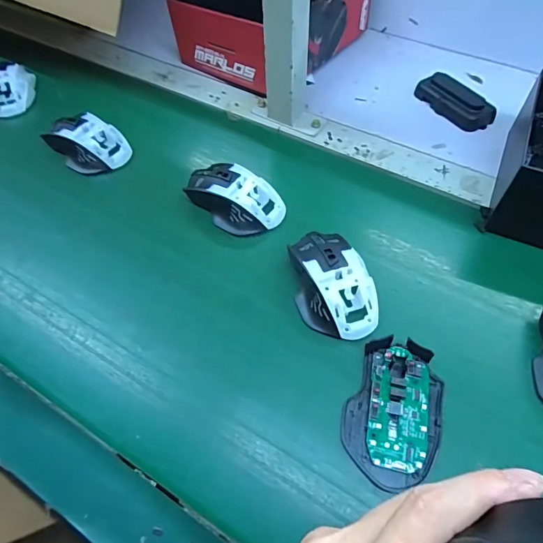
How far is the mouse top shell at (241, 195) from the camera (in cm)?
45.7
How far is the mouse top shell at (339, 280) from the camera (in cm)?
39.4
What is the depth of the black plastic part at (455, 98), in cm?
55.5
